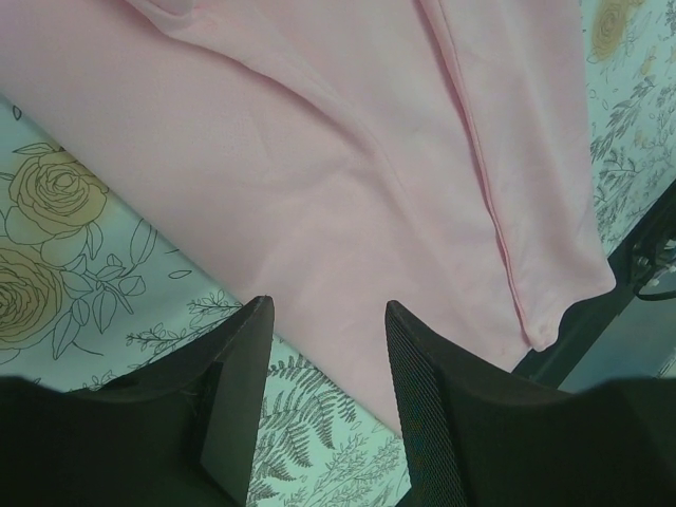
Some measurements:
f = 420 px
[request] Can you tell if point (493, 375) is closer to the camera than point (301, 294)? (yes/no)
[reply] Yes
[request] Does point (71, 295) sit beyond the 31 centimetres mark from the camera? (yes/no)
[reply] No
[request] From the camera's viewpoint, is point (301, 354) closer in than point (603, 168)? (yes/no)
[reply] Yes
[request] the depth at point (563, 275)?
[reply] 35.7 centimetres
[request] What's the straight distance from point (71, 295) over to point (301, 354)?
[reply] 11.4 centimetres
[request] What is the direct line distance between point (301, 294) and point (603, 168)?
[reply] 29.3 centimetres
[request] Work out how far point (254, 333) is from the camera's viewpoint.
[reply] 11.5 centimetres
